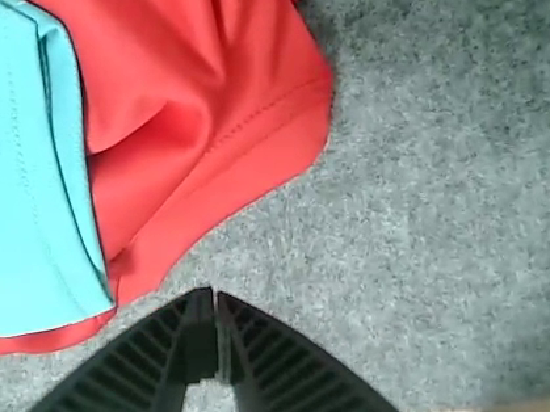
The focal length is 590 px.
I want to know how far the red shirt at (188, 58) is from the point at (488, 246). 130 mm
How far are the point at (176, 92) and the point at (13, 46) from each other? 46 mm
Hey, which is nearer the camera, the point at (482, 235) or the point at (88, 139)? The point at (88, 139)
